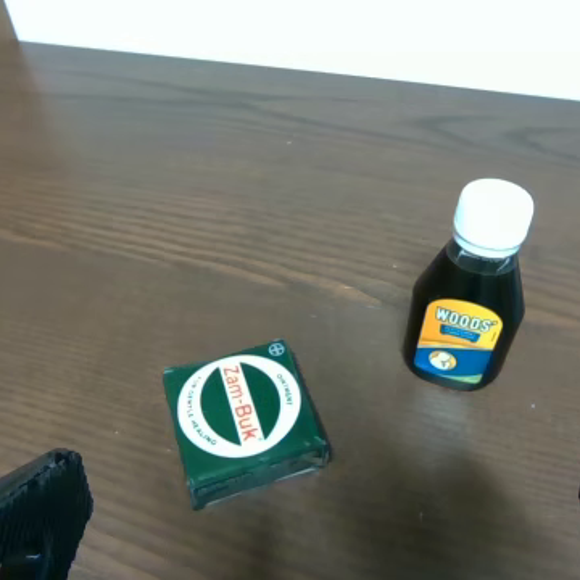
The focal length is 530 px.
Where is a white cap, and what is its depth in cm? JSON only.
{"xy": [497, 203], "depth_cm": 21.4}
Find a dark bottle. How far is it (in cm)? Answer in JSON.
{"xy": [468, 292], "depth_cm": 23.6}
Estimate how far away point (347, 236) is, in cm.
37.6
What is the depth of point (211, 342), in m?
0.302
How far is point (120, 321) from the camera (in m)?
0.312
